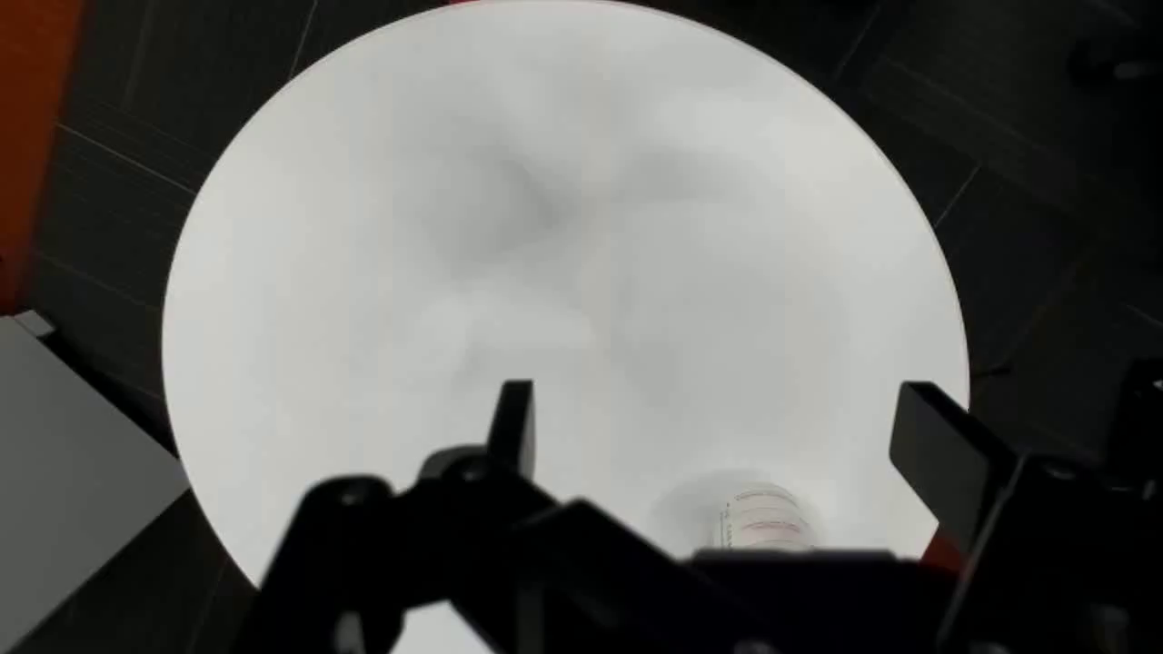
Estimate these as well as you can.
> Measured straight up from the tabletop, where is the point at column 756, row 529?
Its height is 0.062m.
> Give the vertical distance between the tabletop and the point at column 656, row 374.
Its height is 0.000m.
